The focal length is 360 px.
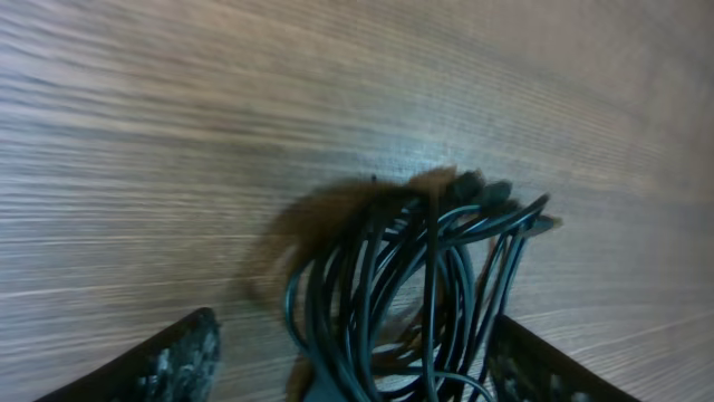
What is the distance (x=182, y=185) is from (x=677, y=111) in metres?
0.364

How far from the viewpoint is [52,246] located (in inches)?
3.84

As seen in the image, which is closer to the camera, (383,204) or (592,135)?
(383,204)

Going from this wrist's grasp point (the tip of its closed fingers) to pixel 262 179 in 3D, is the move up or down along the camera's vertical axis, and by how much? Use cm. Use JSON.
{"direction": "up", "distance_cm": 4.2}

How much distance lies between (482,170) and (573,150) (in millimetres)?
82

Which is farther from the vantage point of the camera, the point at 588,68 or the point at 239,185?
the point at 588,68

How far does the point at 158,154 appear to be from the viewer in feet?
0.352

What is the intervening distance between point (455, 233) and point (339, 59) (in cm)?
8.5

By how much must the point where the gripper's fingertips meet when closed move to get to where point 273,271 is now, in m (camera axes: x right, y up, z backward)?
(-0.030, 0.008, -0.037)

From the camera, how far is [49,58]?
0.092 metres

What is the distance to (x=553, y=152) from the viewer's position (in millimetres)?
209

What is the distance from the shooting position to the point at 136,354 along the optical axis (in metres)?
0.067

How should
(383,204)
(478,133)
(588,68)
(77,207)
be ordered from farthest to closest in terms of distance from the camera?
(588,68) → (478,133) → (383,204) → (77,207)

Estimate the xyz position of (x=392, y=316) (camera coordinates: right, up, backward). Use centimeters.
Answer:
(1.6, -5.2, -16.4)

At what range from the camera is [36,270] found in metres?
0.097

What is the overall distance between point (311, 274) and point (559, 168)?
16.5 centimetres

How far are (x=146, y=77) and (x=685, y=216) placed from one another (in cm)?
42.8

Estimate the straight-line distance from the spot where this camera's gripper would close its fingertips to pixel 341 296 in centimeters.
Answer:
4.4

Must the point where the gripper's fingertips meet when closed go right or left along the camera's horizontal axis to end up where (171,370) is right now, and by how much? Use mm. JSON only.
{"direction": "left", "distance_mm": 37}

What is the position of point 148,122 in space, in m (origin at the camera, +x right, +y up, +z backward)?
(-0.061, 0.023, -0.105)

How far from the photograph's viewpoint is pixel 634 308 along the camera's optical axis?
301mm

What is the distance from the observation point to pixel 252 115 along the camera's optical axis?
0.392 ft

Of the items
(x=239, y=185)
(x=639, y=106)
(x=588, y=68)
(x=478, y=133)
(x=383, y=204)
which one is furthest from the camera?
(x=639, y=106)

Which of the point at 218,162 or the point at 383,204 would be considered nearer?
the point at 218,162

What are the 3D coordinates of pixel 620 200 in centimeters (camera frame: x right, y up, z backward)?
(19.1, 0.1, -26.0)

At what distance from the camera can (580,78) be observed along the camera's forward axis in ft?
0.697

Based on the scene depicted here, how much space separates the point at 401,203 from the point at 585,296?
0.191 meters
